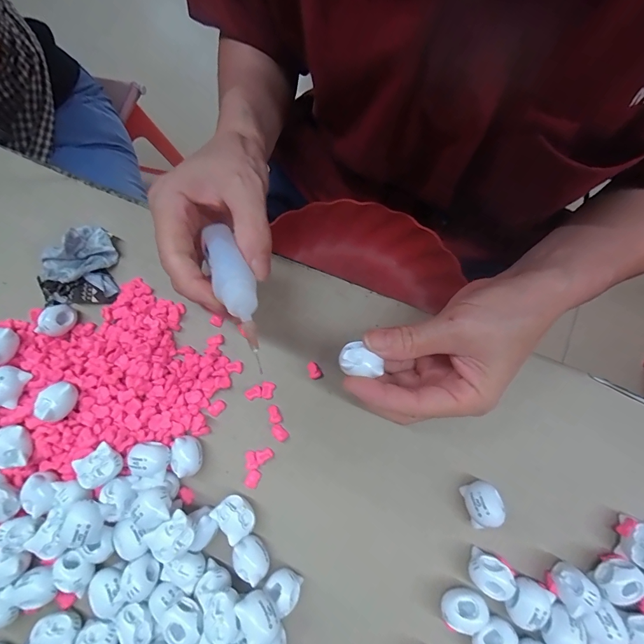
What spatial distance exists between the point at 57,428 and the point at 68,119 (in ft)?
1.618

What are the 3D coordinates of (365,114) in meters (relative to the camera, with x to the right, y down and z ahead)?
(0.031, -0.150, 0.262)

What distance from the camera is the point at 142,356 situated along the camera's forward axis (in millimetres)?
250

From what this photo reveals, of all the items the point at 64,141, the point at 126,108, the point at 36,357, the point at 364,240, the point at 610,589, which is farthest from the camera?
the point at 126,108

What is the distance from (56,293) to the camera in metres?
0.274

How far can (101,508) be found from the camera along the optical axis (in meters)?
0.216

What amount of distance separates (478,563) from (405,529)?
0.046 meters

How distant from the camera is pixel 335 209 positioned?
0.392 metres

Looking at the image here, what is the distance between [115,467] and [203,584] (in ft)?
0.295

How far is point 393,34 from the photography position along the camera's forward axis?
0.648ft

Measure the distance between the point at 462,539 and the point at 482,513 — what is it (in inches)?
1.20

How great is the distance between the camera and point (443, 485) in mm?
244

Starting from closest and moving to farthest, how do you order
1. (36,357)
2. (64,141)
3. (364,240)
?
(36,357), (364,240), (64,141)

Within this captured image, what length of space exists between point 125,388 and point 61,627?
5.66 inches

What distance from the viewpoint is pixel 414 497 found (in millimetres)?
245

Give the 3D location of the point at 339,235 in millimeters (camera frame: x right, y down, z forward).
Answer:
(19, -95, 400)

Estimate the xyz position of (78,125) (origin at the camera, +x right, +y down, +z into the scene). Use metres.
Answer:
(-0.355, -0.287, 0.519)

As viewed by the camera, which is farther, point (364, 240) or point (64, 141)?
point (64, 141)

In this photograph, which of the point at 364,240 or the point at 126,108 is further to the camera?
the point at 126,108

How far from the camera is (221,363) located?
26.2cm

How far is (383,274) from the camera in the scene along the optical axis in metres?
0.405

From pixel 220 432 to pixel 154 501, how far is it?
0.195 ft

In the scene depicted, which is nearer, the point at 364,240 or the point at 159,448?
the point at 159,448
